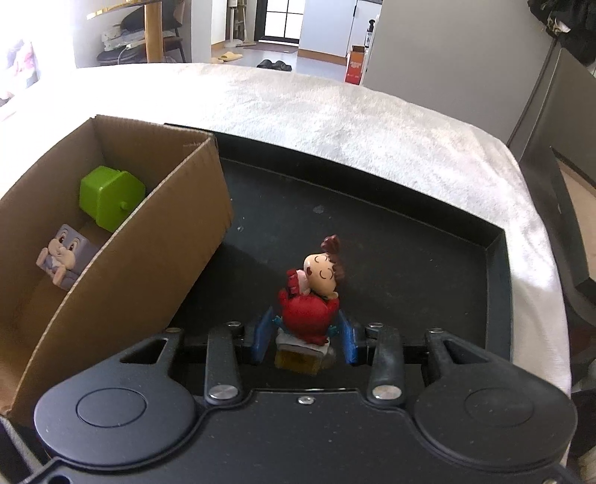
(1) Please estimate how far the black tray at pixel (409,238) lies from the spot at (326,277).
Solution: 11.7 centimetres.
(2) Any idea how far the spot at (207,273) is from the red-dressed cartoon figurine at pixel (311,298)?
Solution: 10.4 centimetres.
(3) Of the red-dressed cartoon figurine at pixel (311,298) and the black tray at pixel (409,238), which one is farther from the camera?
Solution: The black tray.
